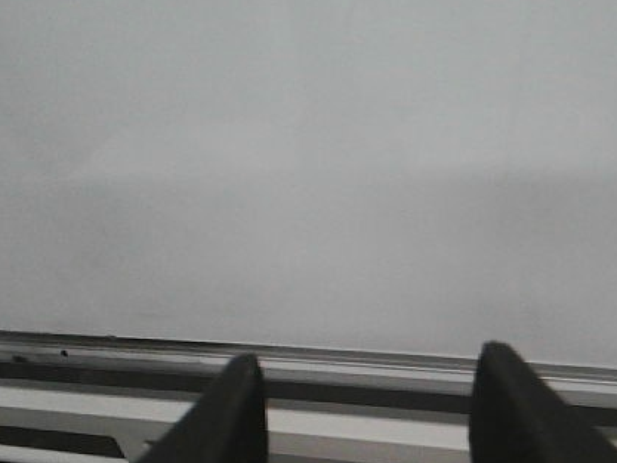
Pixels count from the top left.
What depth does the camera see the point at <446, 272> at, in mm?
Roughly 282 mm

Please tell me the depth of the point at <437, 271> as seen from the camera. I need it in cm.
Roughly 28.3 cm

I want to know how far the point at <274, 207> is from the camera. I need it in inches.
Roughly 11.4 in

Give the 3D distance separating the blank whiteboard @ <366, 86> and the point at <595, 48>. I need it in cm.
Roughly 7.5 cm

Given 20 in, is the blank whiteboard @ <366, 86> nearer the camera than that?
Yep

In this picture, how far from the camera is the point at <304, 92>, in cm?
Roughly 25.4 cm

